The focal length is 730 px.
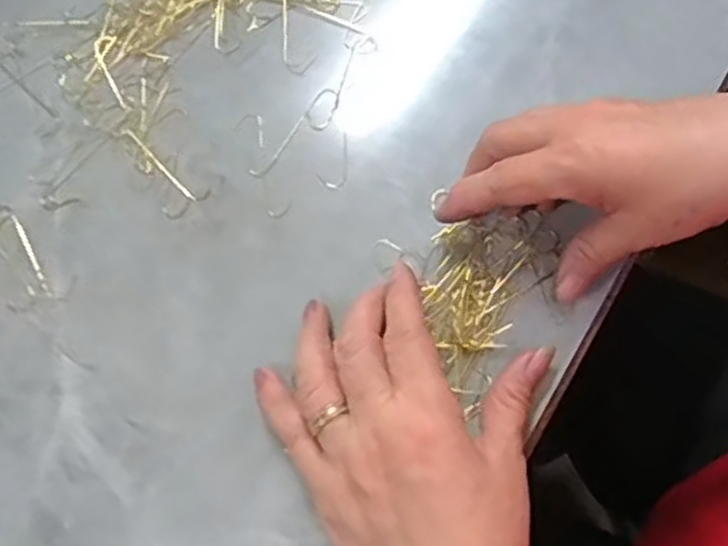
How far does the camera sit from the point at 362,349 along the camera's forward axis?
315mm

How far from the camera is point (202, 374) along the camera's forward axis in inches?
14.54

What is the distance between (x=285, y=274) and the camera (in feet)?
1.24

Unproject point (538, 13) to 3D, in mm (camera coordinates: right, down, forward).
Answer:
(100, -150, 398)

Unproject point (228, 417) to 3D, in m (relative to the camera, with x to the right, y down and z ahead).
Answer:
(-0.057, 0.063, 0.361)

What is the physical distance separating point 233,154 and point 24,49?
0.14 meters

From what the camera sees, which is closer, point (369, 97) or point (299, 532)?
point (299, 532)

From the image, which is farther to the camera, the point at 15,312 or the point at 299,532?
the point at 15,312

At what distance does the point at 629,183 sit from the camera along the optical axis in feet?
0.91

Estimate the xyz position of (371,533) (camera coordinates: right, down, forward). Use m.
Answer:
(0.006, 0.100, 0.305)

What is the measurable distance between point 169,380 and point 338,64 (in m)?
0.18

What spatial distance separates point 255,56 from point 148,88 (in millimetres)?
59

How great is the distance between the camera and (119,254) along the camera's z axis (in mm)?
397

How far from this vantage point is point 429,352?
0.31m

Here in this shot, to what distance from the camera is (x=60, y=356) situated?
385 mm

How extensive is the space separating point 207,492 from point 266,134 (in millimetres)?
175

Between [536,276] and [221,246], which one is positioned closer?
[536,276]

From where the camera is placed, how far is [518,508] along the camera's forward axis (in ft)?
0.97

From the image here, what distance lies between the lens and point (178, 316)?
0.38 meters

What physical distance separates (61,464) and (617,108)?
290 millimetres

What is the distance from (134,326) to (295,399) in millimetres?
95
